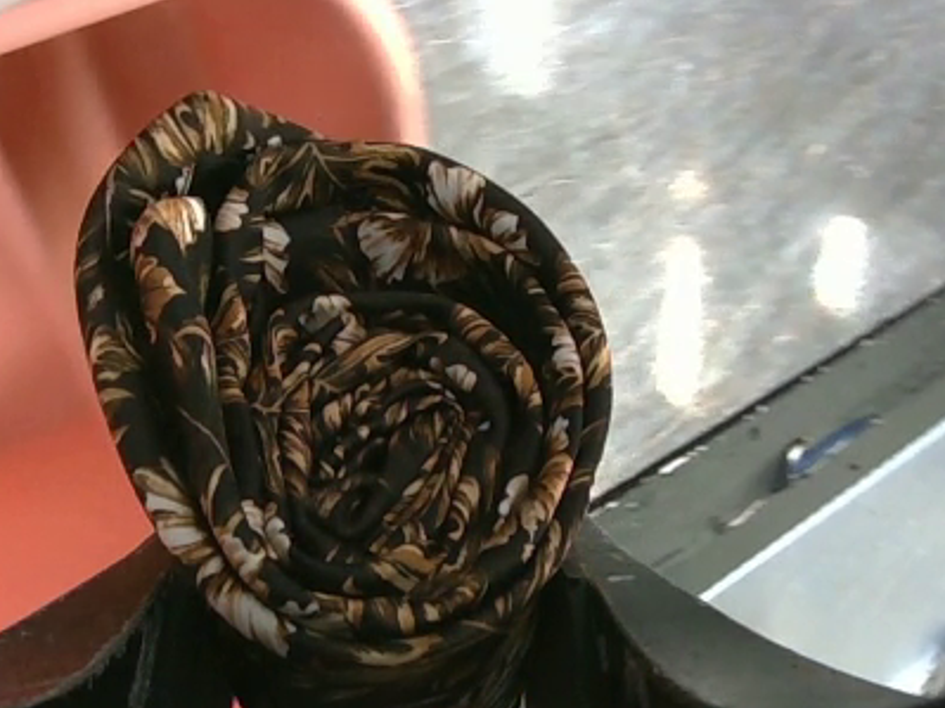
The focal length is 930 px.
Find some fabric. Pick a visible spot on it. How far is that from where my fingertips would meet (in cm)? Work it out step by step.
Where the fingertips would meet: pixel (384, 494), depth ~ 14.9 cm
Fabric: pixel (346, 349), depth ~ 10.6 cm
Forward = object depth - fingertip depth = 10.6 - 14.9 = -4.3 cm
Right of the fingertips ~ -0.4 cm
Down from the fingertips ~ -2.2 cm
Total distance = sqrt(forward**2 + right**2 + down**2) = sqrt((-4.3)**2 + (-0.4)**2 + (-2.2)**2) = 4.8 cm
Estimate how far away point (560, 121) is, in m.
0.29
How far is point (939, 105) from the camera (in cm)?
40.0
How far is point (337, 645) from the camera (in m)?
0.08
